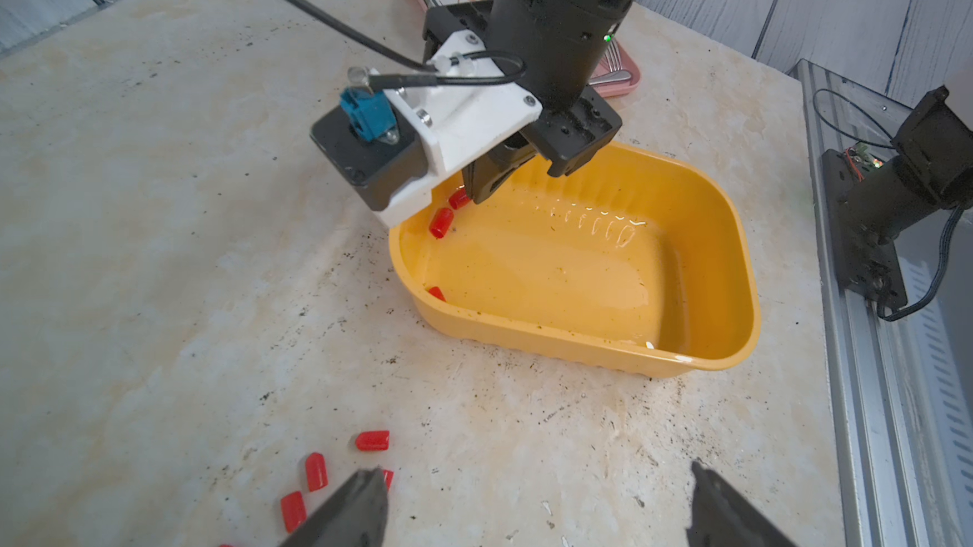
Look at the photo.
Q: Quick one: lateral offset from the jaws to the pink tray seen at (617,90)?
A: 108 millimeters to the right.
Q: Should the TCP slide left or right to align with the yellow box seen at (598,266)?
A: Right.
Q: From what the wrist cam shows, up or down to be dead-on the pink tray?
A: Up.
Q: Tell me whether the jaws would still fall short of the yellow box once pushed 110 millimeters along their axis. Reply YES or NO.
A: YES.
